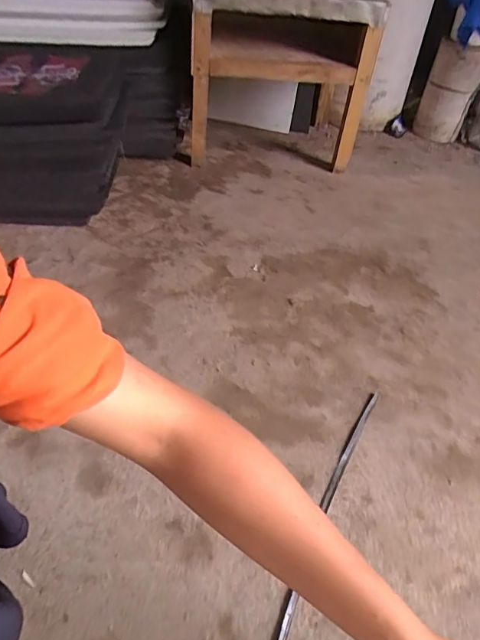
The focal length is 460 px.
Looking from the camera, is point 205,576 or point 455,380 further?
point 455,380

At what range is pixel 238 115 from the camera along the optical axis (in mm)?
1389

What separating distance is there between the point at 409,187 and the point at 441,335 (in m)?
0.516

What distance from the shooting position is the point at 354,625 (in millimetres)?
253

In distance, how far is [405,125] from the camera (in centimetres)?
146.3

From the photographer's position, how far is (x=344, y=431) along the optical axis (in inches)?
26.09

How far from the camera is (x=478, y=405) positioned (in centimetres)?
70.1

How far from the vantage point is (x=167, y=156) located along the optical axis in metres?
1.233

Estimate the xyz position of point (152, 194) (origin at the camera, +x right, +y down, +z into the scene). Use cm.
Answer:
(-20.7, -29.9, 112.2)

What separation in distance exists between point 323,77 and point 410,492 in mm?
950

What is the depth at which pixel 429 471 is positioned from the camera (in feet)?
2.041

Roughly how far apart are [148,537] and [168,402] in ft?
1.144

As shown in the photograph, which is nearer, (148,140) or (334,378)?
(334,378)

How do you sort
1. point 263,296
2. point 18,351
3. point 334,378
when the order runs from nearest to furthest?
point 18,351, point 334,378, point 263,296

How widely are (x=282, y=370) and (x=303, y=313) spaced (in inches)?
5.81

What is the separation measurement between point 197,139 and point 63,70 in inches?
12.46

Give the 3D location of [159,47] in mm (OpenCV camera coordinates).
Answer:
(-184, -627, 1105)

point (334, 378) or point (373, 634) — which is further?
point (334, 378)

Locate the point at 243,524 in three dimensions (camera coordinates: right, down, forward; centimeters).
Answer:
(0.2, 12.6, 27.4)

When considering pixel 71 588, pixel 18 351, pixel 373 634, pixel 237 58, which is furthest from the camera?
pixel 237 58

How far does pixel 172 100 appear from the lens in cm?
119.3

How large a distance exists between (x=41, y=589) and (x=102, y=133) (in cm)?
75.5

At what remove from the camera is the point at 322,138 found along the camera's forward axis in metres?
1.415
